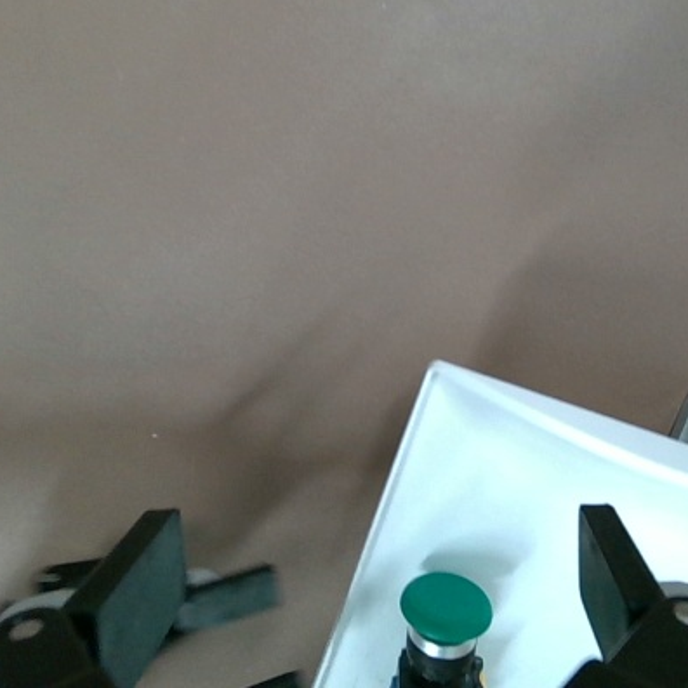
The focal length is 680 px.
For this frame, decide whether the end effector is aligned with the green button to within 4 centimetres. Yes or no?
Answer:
No
